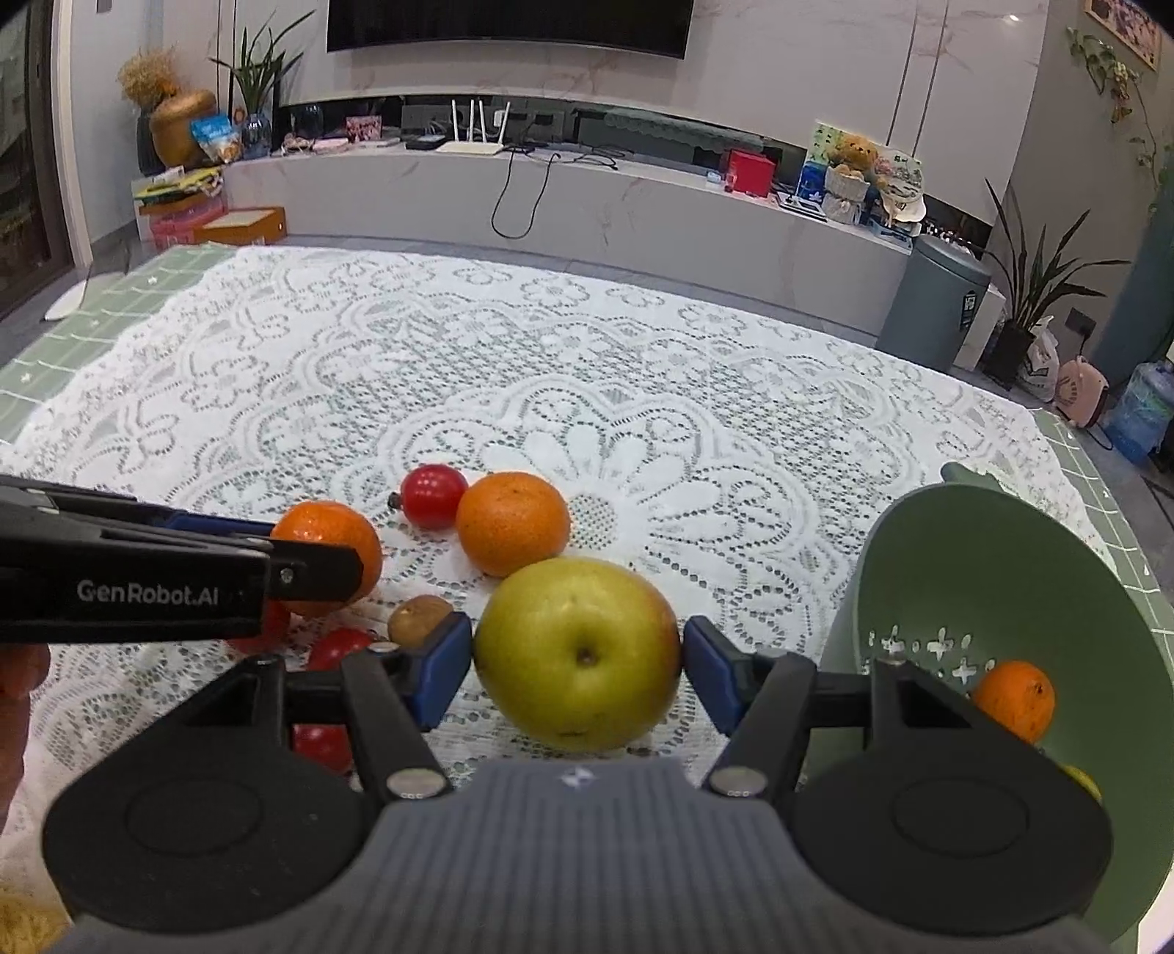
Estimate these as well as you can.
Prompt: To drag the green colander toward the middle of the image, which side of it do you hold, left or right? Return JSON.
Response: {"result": "left"}

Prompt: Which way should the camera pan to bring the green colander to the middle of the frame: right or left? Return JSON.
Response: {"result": "right"}

